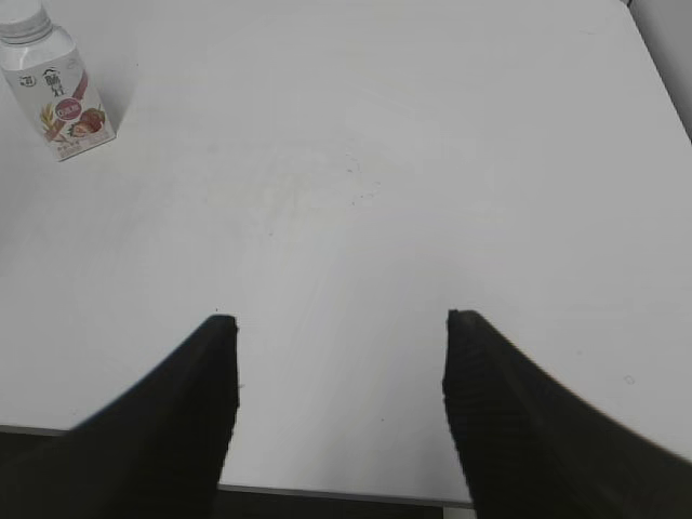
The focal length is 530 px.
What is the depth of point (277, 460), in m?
0.326
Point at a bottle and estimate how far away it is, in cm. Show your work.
Location: (55, 95)
Edges: (12, 90), (81, 58)
Span in pixels = sqrt((81 - 12)**2 + (90 - 58)**2) = 76 px
Actual span ~ 5.4 cm
Depth = focal length * actual span / span in pixels = 530 * 5.4 / 76 = 37.7 cm
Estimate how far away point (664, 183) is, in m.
0.471
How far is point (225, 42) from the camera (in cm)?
58.8
